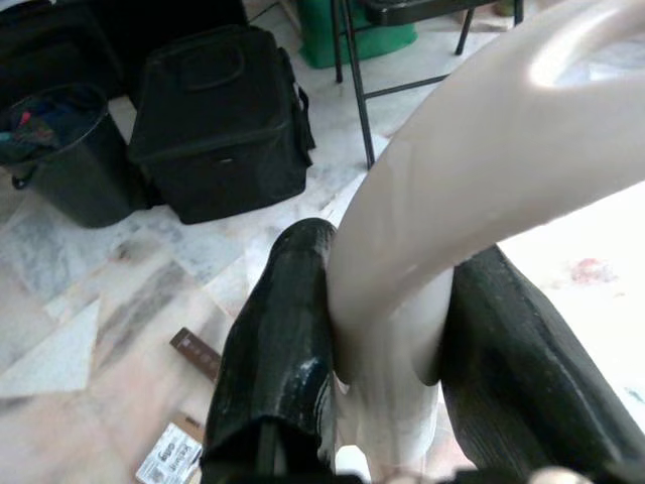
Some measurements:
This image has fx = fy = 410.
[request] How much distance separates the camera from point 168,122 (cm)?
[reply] I'd estimate 89.8 centimeters.
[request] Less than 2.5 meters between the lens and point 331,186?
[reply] Yes
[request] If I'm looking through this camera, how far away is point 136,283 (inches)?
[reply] That's 37.0 inches.
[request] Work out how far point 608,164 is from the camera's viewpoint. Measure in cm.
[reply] I'd say 7.0 centimeters.
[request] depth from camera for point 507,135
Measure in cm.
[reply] Point 507,135 sits about 7.7 centimeters away.
